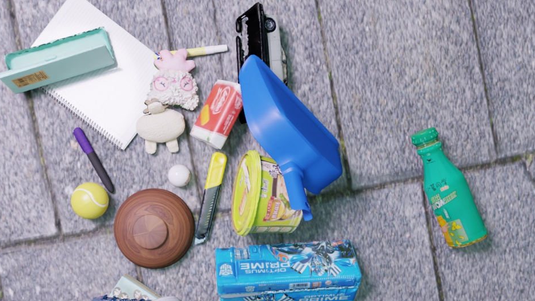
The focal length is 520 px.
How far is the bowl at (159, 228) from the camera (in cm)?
92.5
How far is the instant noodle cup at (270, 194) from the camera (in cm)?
88.7
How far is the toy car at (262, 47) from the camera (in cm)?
91.5
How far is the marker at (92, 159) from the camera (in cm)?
95.0
